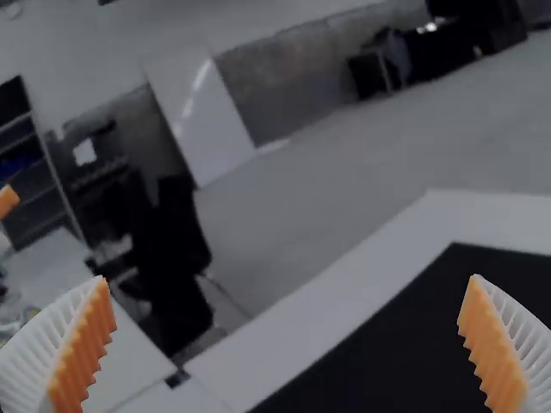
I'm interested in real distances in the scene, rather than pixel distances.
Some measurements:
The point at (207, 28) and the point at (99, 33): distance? roughly 0.96 m
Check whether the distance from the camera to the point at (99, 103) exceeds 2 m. yes
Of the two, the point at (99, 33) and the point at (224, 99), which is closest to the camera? the point at (99, 33)
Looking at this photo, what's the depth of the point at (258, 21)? roughly 3.93 m
